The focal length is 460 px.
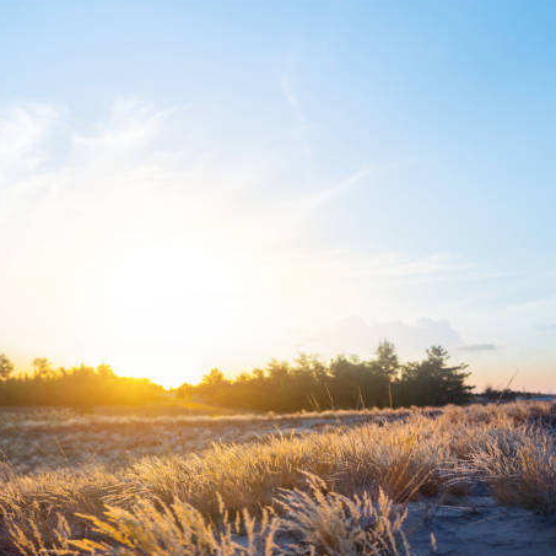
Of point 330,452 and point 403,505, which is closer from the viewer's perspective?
point 403,505

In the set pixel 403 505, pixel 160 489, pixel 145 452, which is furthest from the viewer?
pixel 145 452

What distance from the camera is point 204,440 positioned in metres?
17.8

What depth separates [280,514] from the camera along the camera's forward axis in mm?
3617

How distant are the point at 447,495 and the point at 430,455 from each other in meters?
0.57

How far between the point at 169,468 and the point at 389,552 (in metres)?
3.09

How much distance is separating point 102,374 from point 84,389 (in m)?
7.47

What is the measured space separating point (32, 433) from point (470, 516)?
21223 mm

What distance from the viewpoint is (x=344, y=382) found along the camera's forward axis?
4752 centimetres

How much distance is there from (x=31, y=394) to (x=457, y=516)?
52.0 m

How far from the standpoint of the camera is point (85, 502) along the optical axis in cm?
484

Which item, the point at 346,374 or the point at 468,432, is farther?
the point at 346,374

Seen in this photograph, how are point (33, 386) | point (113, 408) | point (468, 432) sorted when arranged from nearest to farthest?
point (468, 432) < point (113, 408) < point (33, 386)

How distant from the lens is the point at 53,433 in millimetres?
19825

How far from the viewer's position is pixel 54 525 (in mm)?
4224

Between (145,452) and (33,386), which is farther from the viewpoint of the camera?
(33,386)

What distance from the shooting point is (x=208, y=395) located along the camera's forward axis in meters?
54.2

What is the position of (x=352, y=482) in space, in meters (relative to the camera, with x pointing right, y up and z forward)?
(0.68, -1.87, 4.11)

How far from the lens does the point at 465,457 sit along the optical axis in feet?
17.5

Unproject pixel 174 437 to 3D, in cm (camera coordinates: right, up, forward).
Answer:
(-411, -645, 1847)

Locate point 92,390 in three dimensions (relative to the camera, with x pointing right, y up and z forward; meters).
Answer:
(-18.81, -11.64, 47.25)

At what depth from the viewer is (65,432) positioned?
1984 centimetres

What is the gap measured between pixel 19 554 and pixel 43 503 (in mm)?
1477
